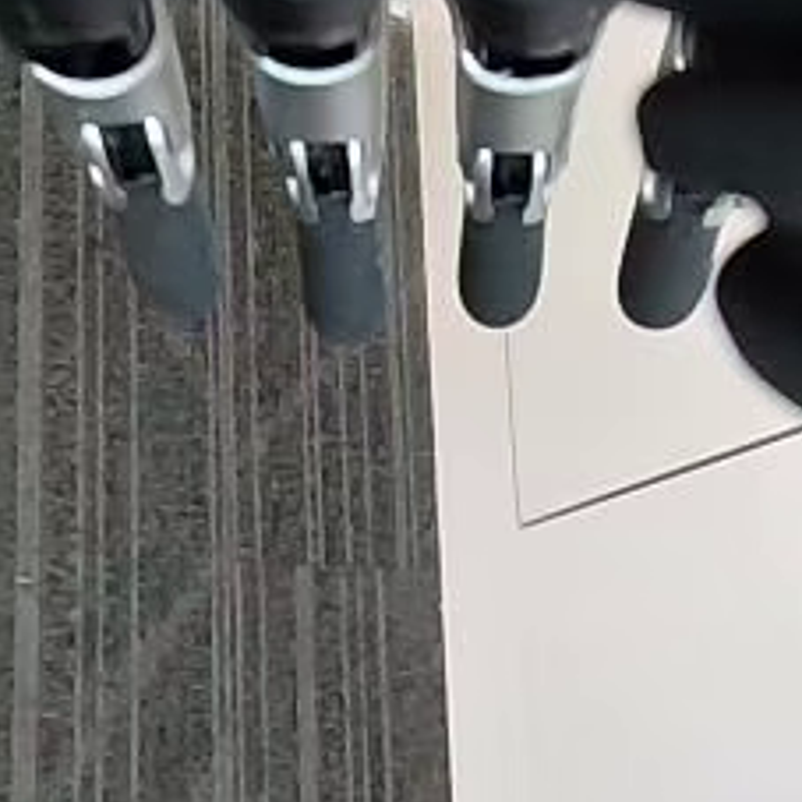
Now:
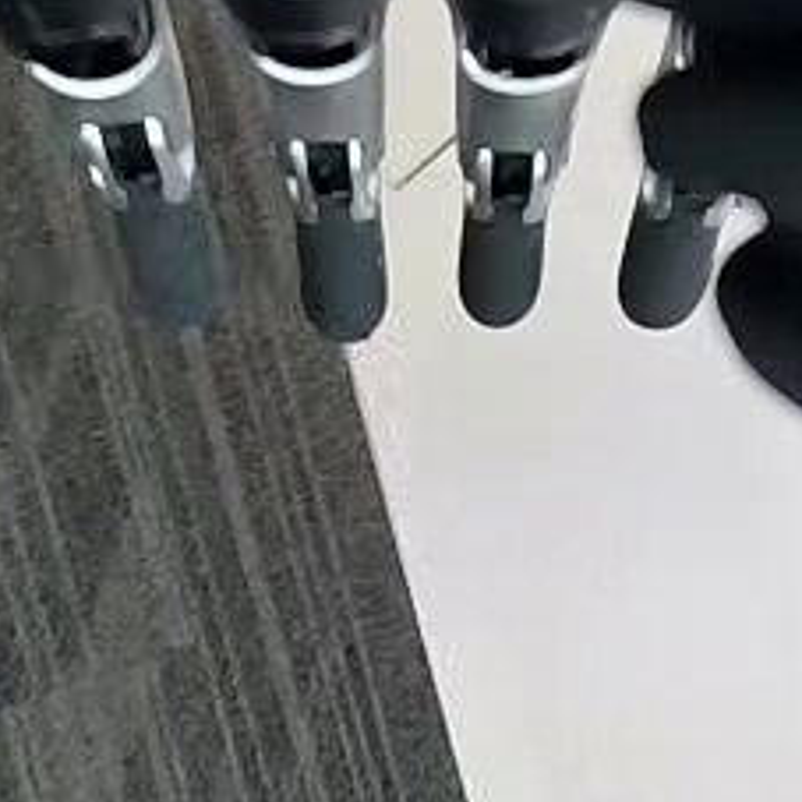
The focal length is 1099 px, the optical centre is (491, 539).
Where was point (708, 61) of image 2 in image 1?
on the gripper
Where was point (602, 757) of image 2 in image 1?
out of view
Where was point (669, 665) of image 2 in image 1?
out of view
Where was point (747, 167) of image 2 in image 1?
on the gripper
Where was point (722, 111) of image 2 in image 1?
on the gripper
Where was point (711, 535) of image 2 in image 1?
out of view
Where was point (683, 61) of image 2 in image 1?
on the gripper
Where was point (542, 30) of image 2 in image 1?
on the gripper
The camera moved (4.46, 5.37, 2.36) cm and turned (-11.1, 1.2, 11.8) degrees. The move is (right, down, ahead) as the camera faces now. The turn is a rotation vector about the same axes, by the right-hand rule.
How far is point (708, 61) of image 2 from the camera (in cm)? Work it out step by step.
In image 1: it moves with the camera, so can't triangulate
Depth ≈ 6.1 cm
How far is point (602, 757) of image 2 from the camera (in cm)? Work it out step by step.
In image 1: out of view, so can't triangulate
Depth ≈ 56.0 cm
